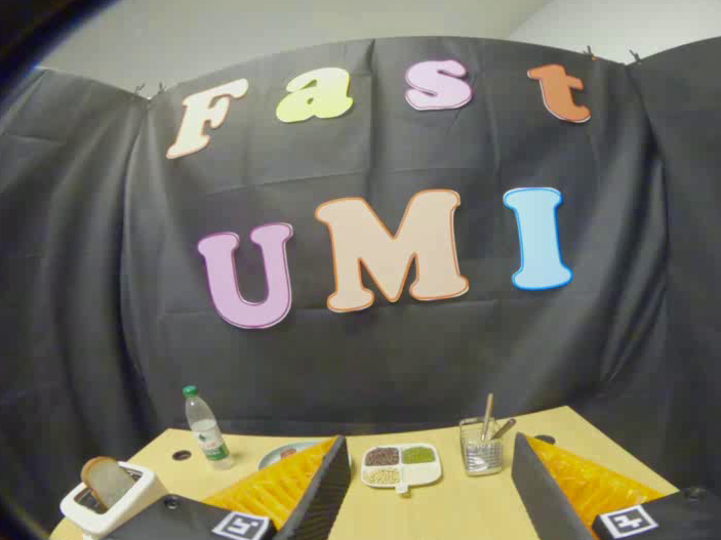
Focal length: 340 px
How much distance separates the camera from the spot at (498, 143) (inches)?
It's about 32.5 inches away.

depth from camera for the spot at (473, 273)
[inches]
Depth: 32.5 inches.

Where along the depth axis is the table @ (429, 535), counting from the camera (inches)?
It's roughly 14.0 inches from the lens.

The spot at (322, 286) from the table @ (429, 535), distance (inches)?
Somewhere around 27.1 inches.

